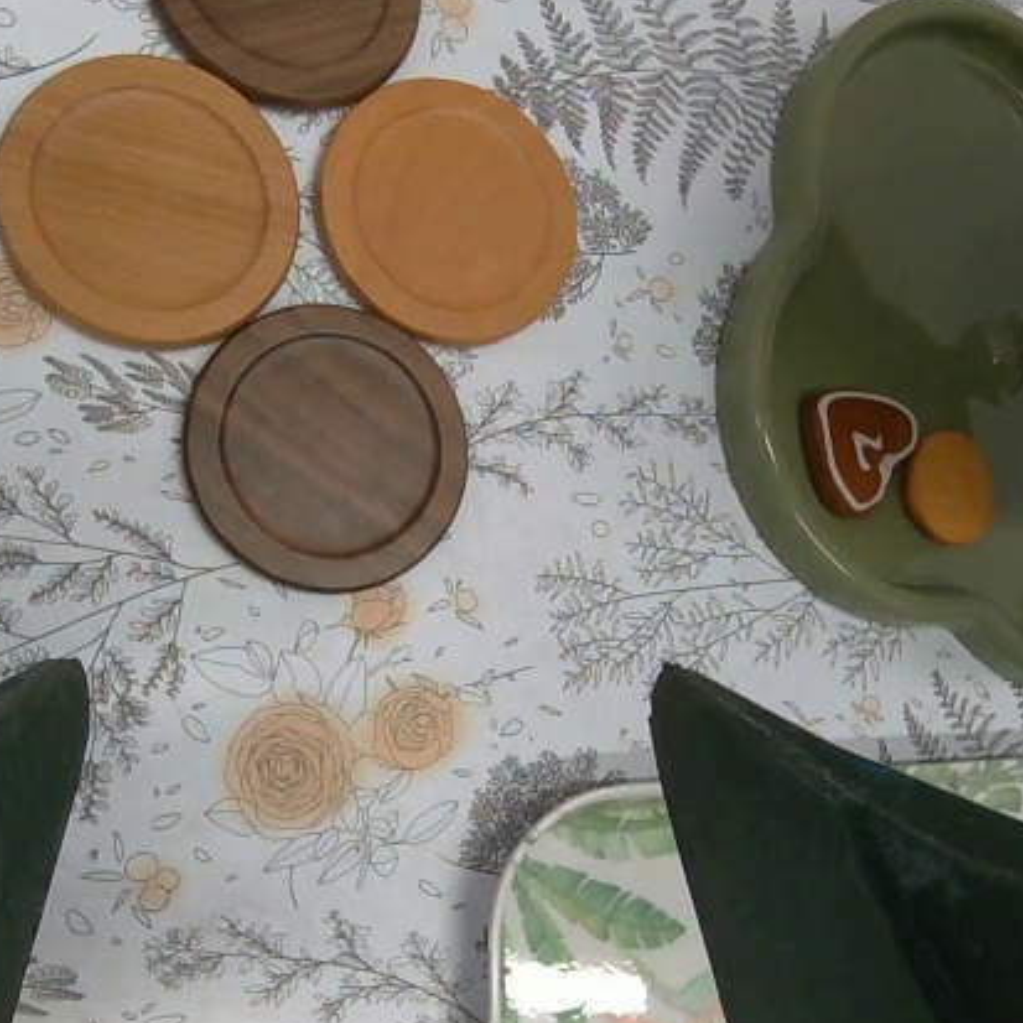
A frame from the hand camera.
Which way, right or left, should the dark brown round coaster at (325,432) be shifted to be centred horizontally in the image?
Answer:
right
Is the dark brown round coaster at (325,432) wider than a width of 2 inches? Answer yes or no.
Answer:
Yes
